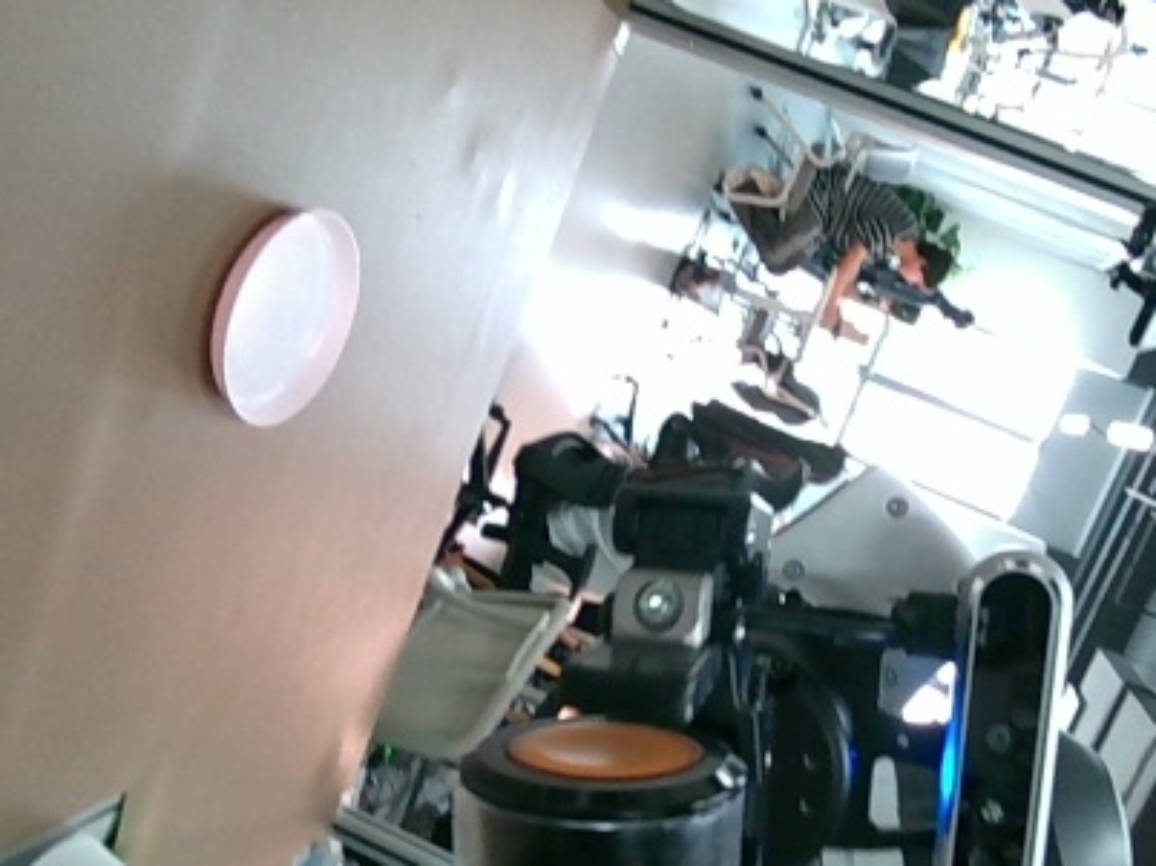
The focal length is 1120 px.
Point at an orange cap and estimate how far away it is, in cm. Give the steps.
Pixel: (596, 755)
Edge pixels: (513, 742), (696, 762)
Size in the image = sqrt((696 - 513)^2 + (762 - 742)^2) = 184 px
Physical size: about 2.5 cm
Depth = focal length * physical size / size in the image = 1120 * 2.5 / 184 = 15.2 cm
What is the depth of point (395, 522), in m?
1.363
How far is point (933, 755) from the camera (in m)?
0.271
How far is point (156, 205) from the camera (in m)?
0.730
